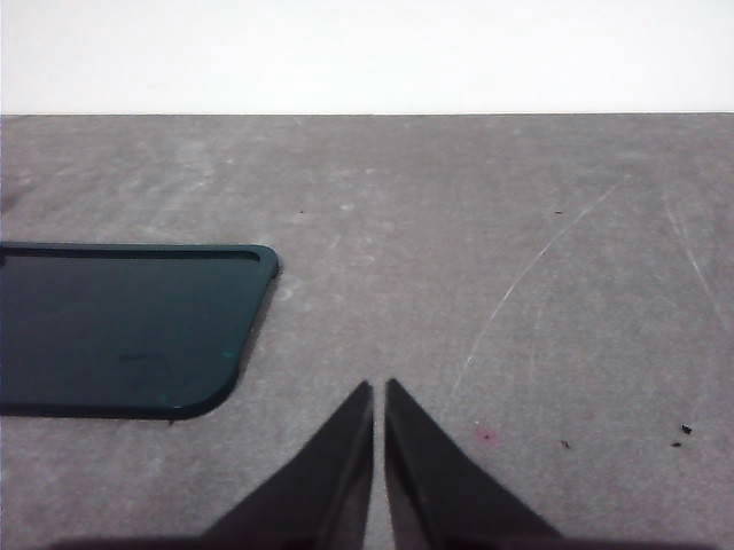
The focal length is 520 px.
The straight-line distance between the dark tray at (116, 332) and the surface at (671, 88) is 0.68m.
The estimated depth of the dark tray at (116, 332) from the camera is 0.32m.
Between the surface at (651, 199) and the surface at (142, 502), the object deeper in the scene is the surface at (651, 199).
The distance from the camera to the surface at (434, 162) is 0.55m.
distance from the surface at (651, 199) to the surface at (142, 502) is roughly 0.45m
